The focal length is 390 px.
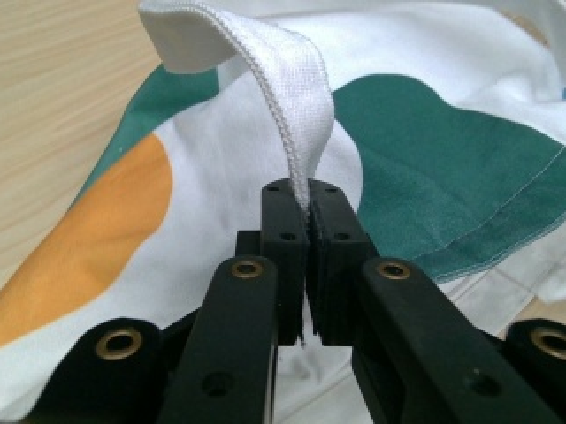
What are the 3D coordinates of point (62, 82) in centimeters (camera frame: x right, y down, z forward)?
(-17.2, -10.1, 29.4)

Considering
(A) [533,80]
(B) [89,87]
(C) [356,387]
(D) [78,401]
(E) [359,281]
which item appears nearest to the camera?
(D) [78,401]

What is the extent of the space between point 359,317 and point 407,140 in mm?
149

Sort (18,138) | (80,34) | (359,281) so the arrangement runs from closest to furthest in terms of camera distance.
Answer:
(359,281) < (18,138) < (80,34)

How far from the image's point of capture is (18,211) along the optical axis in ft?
0.775

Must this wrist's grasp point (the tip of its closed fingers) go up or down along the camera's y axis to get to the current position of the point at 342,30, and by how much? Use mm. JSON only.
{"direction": "up", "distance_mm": 120}

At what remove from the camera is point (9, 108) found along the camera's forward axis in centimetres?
27.6

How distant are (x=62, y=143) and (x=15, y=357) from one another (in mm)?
155

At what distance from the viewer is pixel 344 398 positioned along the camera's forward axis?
16.8 cm

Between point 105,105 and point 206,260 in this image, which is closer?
point 206,260

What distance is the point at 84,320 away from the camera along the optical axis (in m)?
0.174

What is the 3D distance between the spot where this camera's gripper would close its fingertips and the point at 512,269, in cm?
15.7

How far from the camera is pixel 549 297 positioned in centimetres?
22.9

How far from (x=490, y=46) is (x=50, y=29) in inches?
13.54

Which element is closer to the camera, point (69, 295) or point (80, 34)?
point (69, 295)

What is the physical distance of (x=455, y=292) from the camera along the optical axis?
20.9cm

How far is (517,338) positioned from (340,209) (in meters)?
0.049

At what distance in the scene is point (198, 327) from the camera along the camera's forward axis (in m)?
0.060

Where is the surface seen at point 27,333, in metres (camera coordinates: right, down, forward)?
(-0.115, 0.055, 0.168)

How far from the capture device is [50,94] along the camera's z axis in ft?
0.940

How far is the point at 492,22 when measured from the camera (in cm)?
24.1

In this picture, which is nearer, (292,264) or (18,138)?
(292,264)

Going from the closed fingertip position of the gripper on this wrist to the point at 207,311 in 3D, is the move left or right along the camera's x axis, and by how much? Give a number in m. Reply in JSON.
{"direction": "left", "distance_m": 0.019}

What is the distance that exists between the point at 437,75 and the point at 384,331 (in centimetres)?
21.3

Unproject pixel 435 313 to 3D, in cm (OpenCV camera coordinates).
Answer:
(2.5, 1.7, 6.4)

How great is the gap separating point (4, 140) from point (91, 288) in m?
0.157

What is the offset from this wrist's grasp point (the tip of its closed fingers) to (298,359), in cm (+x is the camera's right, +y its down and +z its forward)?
(0.0, 6.0, 6.2)
